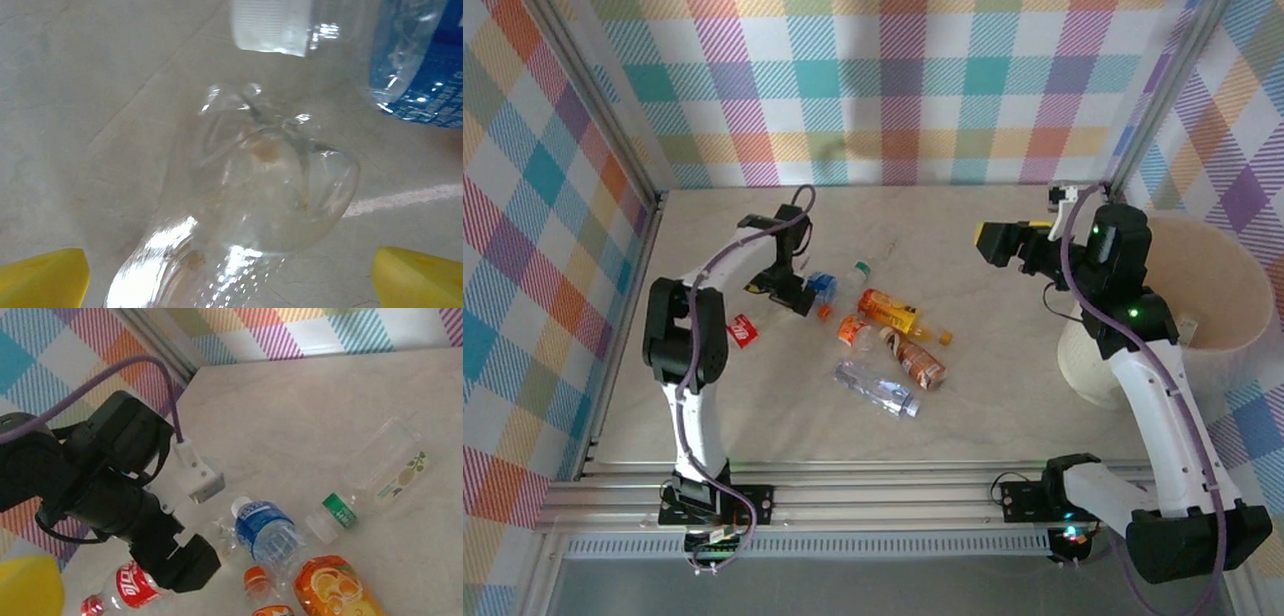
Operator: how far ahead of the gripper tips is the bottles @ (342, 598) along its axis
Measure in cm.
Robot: Around 22.0 cm
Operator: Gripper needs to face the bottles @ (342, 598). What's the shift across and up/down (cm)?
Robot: Right 6.0 cm, down 26.4 cm
